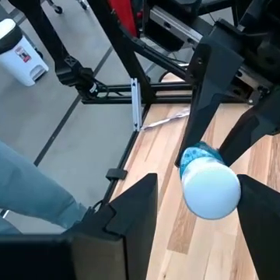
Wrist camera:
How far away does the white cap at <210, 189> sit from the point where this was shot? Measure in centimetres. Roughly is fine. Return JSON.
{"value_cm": 10}
